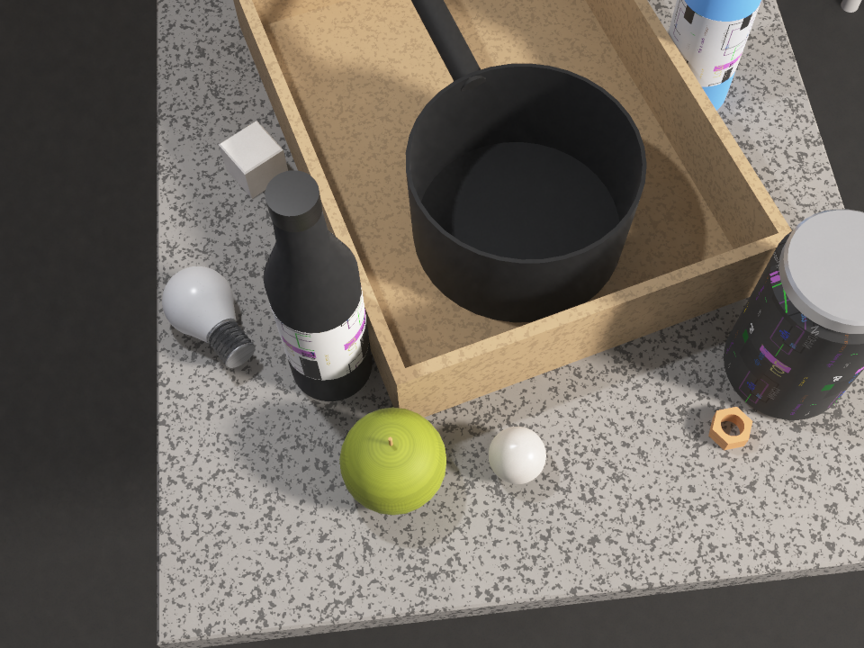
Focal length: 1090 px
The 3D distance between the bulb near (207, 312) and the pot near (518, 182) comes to 268 millimeters.
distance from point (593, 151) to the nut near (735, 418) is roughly 234 millimeters
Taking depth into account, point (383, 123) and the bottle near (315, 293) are 285 millimeters apart.
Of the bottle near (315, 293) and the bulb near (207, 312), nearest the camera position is the bottle.
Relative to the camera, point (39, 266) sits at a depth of 1601 millimeters.
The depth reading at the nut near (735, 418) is 774 millimeters.
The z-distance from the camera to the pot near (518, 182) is 866 millimeters.
